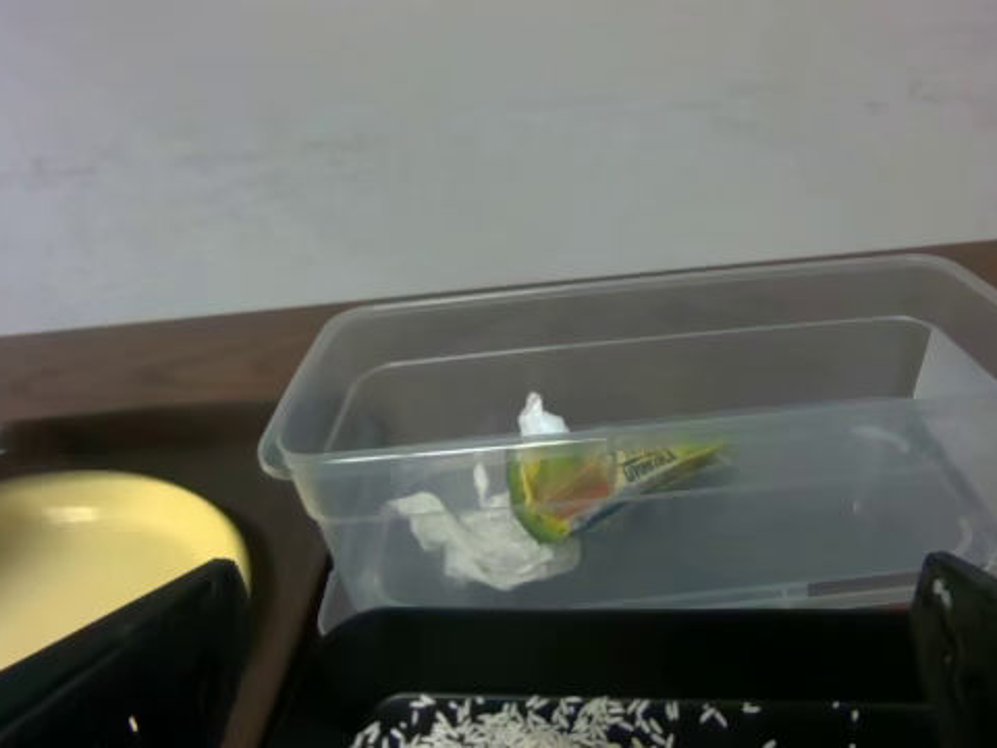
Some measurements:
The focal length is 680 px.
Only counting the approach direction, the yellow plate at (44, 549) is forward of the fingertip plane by 212 mm.
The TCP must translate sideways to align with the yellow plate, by 282 mm to the left.
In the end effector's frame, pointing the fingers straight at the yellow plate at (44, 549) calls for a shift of 282 mm to the left and 165 mm down.
